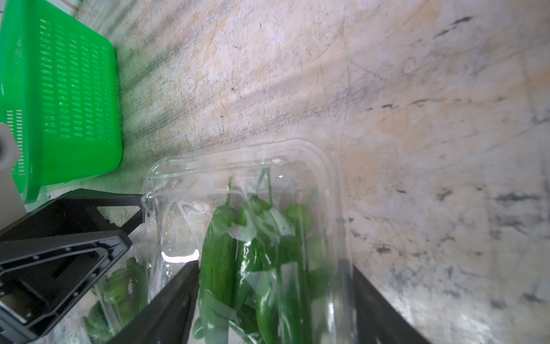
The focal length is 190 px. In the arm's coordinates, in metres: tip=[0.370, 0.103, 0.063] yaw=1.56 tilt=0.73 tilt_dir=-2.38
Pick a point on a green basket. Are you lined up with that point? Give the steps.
Green basket: pixel (58, 62)
Where the gripper would land if lowered vertically: (308, 241)
Gap right in the picture ≈ -0.292 m
Gap up in the picture ≈ 0.170 m
Picture right, in the arm's axes = (cos(yaw), sin(yaw)) = (cos(1.56), sin(1.56)) = (0.011, 1.000)
Picture up, in the arm's axes = (-sin(yaw), cos(yaw)) = (-1.000, 0.011)
Move = gap right × picture right + gap up × picture up = -0.292 × (0.011, 1.000) + 0.170 × (-1.000, 0.011) = (-0.173, -0.290) m
New position = tip + move = (0.370, 0.103) + (-0.173, -0.290) = (0.197, -0.187) m
Length of the move = √((-0.173)² + (-0.290)²) = 0.338 m
Lined up (within 0.02 m)? 0.338 ≥ 0.02, so no
